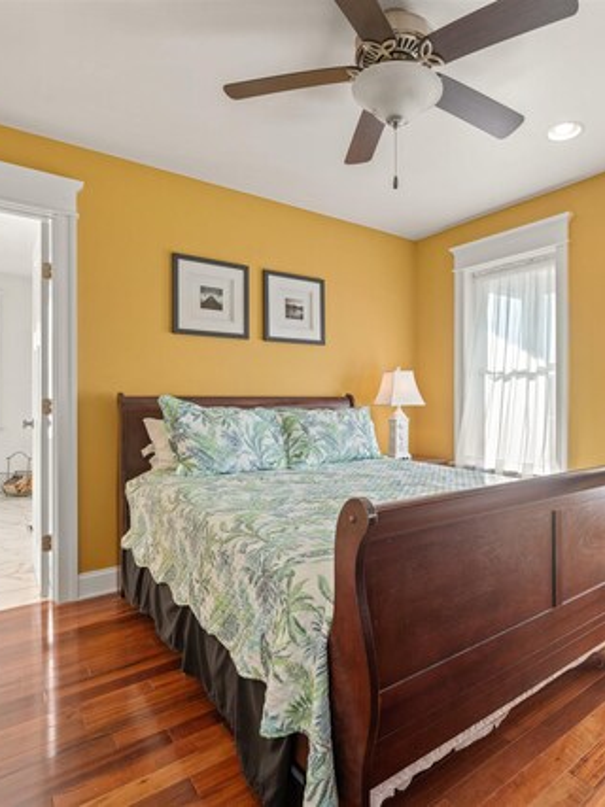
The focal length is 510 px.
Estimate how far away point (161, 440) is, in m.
2.867
